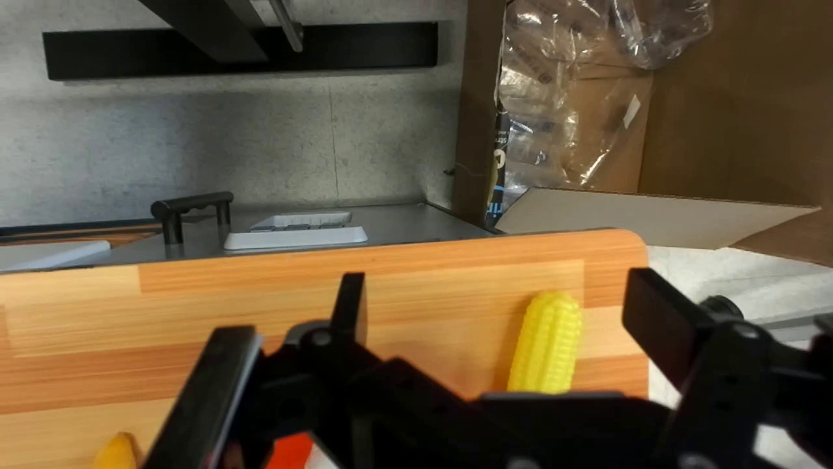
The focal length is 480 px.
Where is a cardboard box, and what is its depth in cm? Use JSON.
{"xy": [735, 97], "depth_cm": 65.3}
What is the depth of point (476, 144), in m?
0.64
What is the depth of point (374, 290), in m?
0.28
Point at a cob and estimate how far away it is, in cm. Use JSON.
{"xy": [545, 341], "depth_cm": 26.4}
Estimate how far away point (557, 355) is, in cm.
26.3
